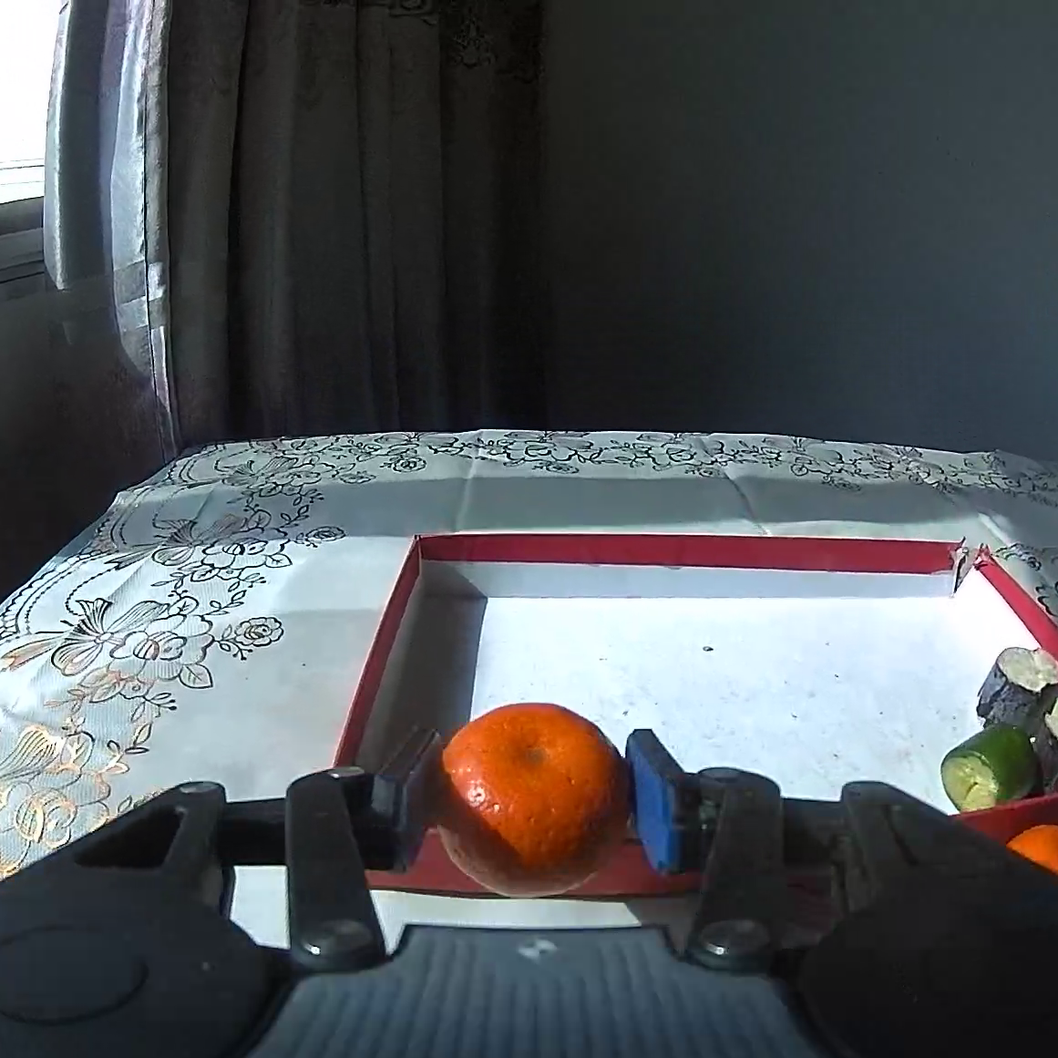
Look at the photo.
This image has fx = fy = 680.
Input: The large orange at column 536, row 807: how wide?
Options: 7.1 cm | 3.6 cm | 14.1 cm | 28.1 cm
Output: 3.6 cm
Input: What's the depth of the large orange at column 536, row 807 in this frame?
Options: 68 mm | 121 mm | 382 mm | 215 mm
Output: 121 mm
